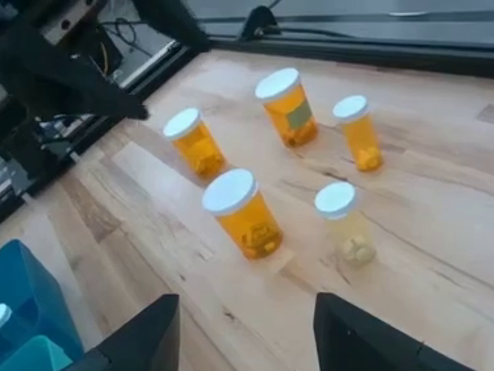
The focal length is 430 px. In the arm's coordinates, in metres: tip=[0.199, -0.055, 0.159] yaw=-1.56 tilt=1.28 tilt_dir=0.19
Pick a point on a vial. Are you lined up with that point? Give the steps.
Vial: pixel (281, 92)
Where the gripper would land if lowered vertically: below the image
Error right in the image ≈ 0.016 m
Error up in the image ≈ 0.324 m
Image right, in the arm's axes = (cos(yaw), sin(yaw)) = (cos(-1.56), sin(-1.56)) = (0.011, -1.000)
Image up, in the arm's axes = (-sin(yaw), cos(yaw)) = (1.000, 0.011)
Move = error right * image right + error up * image up = 0.016 * (0.011, -1.000) + 0.324 * (1.000, 0.011) = (0.324, -0.012) m
New position = tip + move = (0.199, -0.055) + (0.324, -0.012) = (0.523, -0.067) m
Distance to move = sqrt(0.324^2 + (-0.012)^2) = 0.324 m
Lined up (within 0.02 m)? 0.324 >= 0.02, so no
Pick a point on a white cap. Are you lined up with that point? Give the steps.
White cap: pixel (231, 191)
Where the gripper would land if lowered vertically: below the image
Error right in the image ≈ -0.045 m
Error up in the image ≈ 0.208 m
Image right, in the arm's axes = (cos(yaw), sin(yaw)) = (cos(-1.56), sin(-1.56)) = (0.011, -1.000)
Image up, in the arm's axes = (-sin(yaw), cos(yaw)) = (1.000, 0.011)
Move = error right * image right + error up * image up = -0.045 * (0.011, -1.000) + 0.208 * (1.000, 0.011) = (0.208, 0.047) m
New position = tip + move = (0.199, -0.055) + (0.208, 0.047) = (0.407, -0.008) m
Distance to move = sqrt(0.208^2 + 0.047^2) = 0.213 m
Lined up (within 0.02 m)? 0.213 >= 0.02, so no
